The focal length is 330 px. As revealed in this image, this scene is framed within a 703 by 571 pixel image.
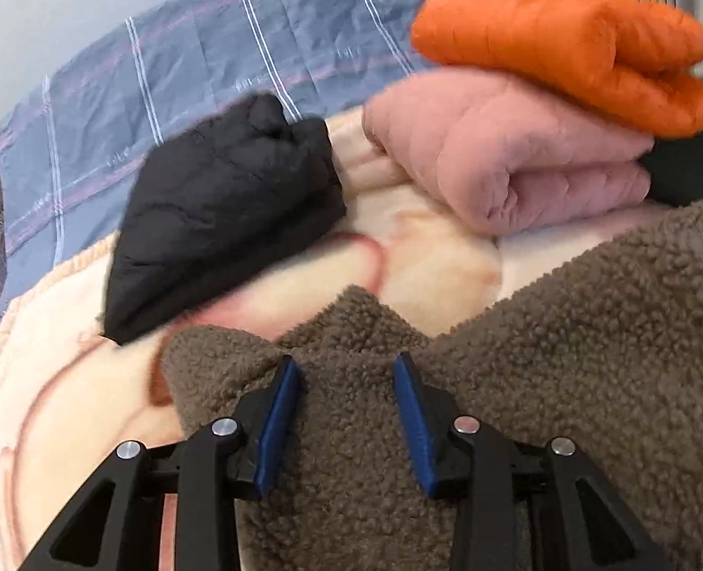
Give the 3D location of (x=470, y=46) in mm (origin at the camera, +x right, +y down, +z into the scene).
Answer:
(112, -221, 234)

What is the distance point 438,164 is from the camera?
22.3cm

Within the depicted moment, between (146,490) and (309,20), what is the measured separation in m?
0.912

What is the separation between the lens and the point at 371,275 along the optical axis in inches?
8.51

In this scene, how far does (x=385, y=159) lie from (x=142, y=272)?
28.9 centimetres

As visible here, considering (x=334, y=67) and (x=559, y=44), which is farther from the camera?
(x=334, y=67)

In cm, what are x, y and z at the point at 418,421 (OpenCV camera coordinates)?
(1.8, 3.5, 8.0)

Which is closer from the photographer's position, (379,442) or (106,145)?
(379,442)

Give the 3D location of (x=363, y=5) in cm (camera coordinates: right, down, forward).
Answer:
(3.6, -73.7, 63.9)

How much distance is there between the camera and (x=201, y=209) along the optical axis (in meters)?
0.219

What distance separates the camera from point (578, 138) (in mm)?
173

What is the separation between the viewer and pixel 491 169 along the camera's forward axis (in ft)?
0.606

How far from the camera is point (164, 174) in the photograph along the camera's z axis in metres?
0.279

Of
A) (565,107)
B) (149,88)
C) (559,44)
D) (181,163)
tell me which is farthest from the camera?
(149,88)

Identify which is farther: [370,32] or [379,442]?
[370,32]

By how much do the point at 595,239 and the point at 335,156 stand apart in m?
0.322

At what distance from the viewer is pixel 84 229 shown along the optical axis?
542mm

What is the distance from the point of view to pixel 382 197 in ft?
1.038

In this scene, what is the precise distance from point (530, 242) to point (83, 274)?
1.959 feet

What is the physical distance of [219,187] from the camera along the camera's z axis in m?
0.222

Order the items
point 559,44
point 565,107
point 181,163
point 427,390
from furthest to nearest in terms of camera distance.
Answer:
1. point 181,163
2. point 565,107
3. point 559,44
4. point 427,390

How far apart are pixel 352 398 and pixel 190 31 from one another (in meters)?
0.906

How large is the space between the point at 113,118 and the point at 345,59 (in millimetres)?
587
